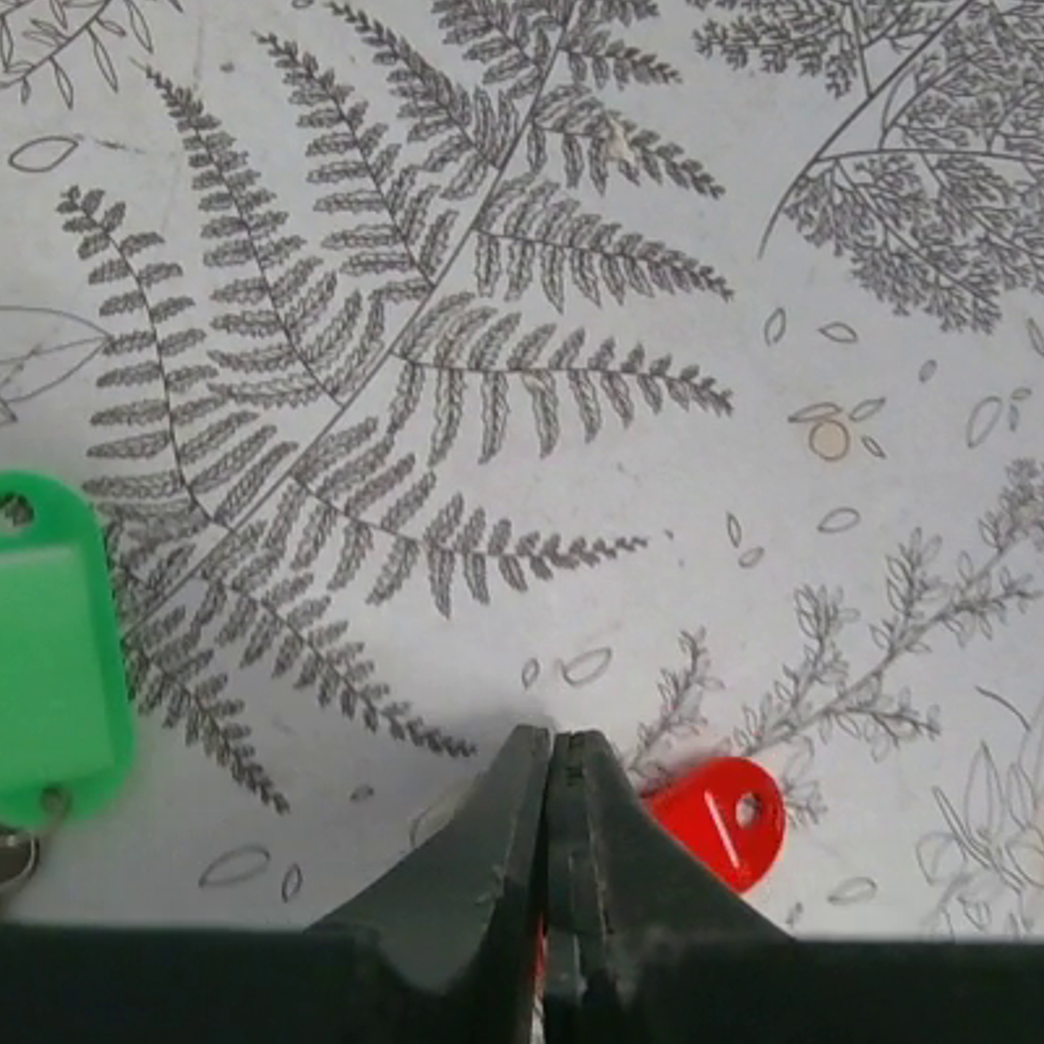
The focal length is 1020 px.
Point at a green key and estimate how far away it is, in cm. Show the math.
Pixel: (16, 552)
Edges: (2, 472), (55, 818)
Size in pixels = √((55 − 2)² + (818 − 472)²) = 350 px
True size ≈ 4.8 cm
Depth = focal length × true size / size in pixels = 1020 × 4.8 / 350 = 14.0 cm
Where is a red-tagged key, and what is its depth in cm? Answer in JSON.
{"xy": [724, 813], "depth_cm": 15.9}
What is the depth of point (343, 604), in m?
0.151
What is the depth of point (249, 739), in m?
0.146
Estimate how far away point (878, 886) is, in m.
0.171
